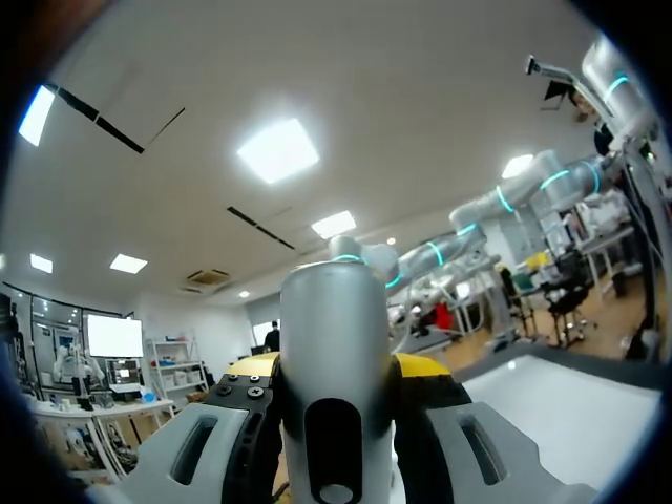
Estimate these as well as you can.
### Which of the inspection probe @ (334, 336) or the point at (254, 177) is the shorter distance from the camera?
the inspection probe @ (334, 336)

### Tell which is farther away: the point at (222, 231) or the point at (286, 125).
the point at (222, 231)

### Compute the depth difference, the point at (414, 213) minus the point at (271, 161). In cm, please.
~209 cm

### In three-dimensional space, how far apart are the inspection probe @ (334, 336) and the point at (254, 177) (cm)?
~231 cm

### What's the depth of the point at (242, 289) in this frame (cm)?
~480 cm

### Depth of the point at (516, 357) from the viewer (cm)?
~51 cm

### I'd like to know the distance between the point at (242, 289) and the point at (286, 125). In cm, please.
~418 cm

